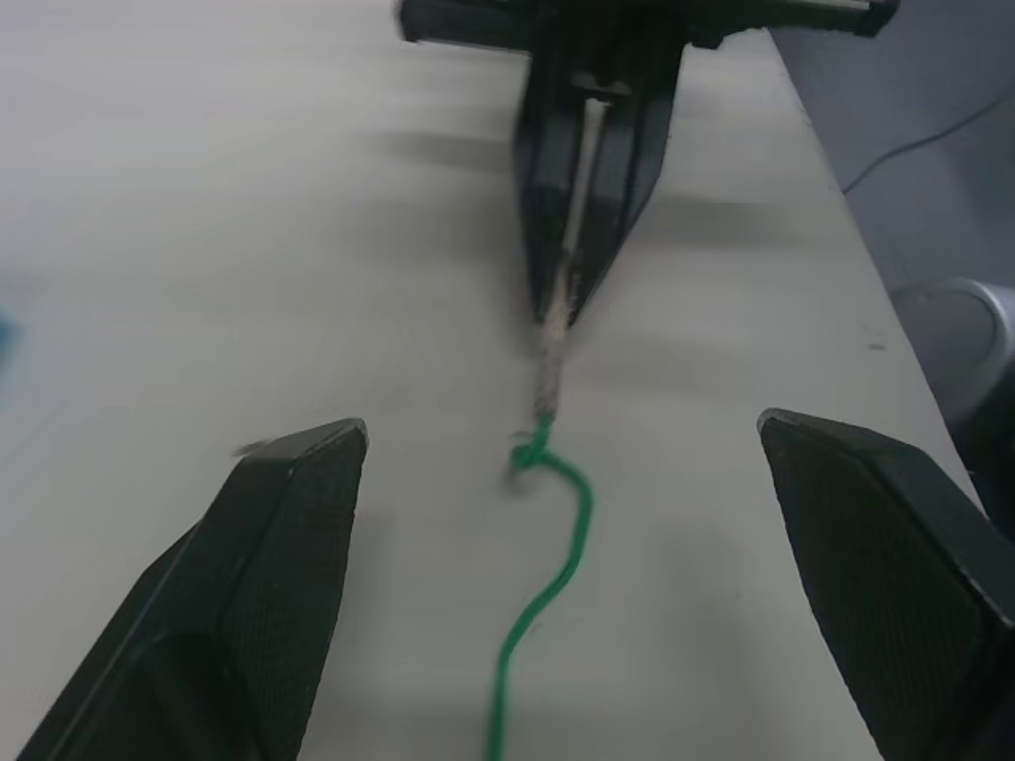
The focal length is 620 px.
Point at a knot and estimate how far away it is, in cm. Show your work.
Location: (527, 455)
Opposite edges: (514, 468), (549, 429)
Size in the image = sqrt((549 - 514)^2 + (468 - 429)^2) = 52 px
True size: about 1.2 cm
Distance from the camera = focal length * true size / size in the image = 620 * 1.2 / 52 = 14.3 cm
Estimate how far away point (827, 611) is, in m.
0.080
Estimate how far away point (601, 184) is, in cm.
14.7
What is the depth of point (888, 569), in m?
0.068
